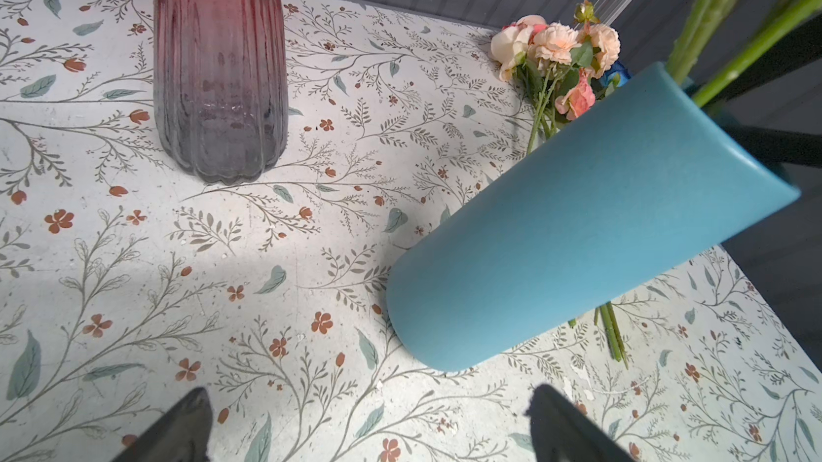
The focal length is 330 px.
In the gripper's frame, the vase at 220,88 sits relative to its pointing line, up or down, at 5.9cm up.
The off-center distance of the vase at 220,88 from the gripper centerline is 9.6cm left.
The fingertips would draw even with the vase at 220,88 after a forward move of 16.3cm.
